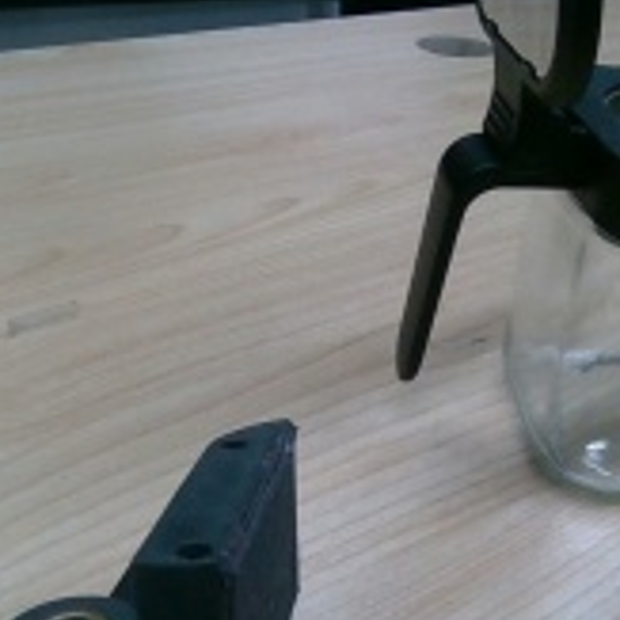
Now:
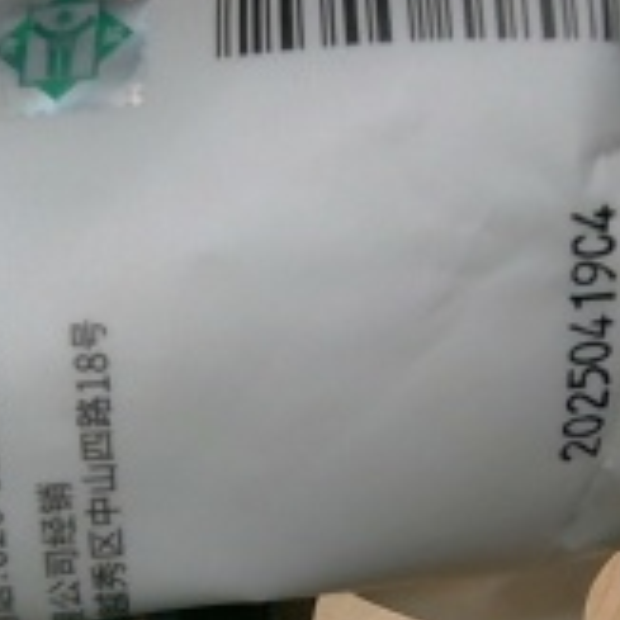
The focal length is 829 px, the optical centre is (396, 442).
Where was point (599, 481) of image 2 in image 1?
out of view
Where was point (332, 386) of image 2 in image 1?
out of view
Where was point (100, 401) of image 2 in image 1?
out of view
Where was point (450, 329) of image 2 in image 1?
out of view
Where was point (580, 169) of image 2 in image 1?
out of view
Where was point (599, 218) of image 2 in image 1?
out of view
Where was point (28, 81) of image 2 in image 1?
out of view
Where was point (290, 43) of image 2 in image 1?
out of view
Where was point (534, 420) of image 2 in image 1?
out of view
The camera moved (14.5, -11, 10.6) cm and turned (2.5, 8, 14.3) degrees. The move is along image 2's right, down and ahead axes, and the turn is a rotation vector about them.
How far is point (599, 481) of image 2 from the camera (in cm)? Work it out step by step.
Same point in image 1: out of view, so can't triangulate
Depth ≈ 6.4 cm
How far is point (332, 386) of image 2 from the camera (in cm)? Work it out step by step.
Same point in image 1: out of view, so can't triangulate
Depth ≈ 5.8 cm
